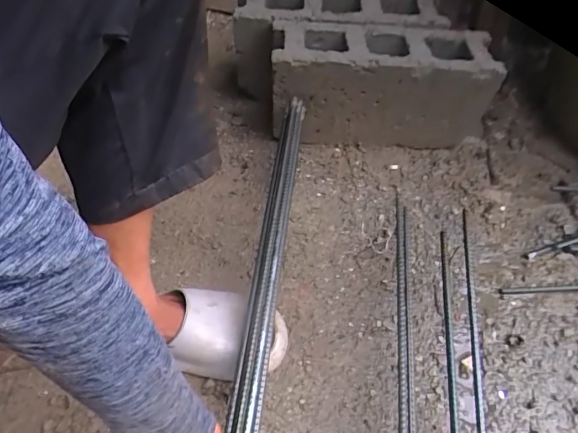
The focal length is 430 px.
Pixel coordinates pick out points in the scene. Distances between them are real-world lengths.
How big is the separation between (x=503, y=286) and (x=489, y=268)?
0.113ft

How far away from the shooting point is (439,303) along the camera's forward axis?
2.153ft

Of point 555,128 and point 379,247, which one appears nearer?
point 379,247

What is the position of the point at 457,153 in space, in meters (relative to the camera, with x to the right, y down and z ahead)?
(0.326, -0.122, 0.823)

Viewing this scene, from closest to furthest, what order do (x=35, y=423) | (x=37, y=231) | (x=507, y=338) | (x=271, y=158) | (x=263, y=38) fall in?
(x=37, y=231) → (x=35, y=423) → (x=507, y=338) → (x=263, y=38) → (x=271, y=158)

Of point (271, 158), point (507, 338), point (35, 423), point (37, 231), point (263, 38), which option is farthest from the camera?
point (271, 158)

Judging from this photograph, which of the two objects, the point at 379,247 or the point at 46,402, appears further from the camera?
the point at 379,247

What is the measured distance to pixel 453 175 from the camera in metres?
0.797

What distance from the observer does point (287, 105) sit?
0.738 meters

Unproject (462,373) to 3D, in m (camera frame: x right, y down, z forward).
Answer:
(0.244, 0.220, 0.598)

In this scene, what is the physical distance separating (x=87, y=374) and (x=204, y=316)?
265mm

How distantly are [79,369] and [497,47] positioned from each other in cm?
87.3

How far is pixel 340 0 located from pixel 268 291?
52.0 cm

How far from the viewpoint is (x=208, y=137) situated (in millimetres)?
430

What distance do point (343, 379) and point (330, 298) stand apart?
12.0 cm

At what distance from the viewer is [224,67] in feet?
2.933

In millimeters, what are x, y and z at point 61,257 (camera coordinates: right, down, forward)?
(-140, 25, 262)

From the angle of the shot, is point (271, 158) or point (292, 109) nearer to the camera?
point (292, 109)

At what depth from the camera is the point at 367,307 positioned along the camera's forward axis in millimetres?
649

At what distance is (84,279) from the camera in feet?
0.899

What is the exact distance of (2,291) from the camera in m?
0.256

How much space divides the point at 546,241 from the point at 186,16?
0.673 m

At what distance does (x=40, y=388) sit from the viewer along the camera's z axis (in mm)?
560
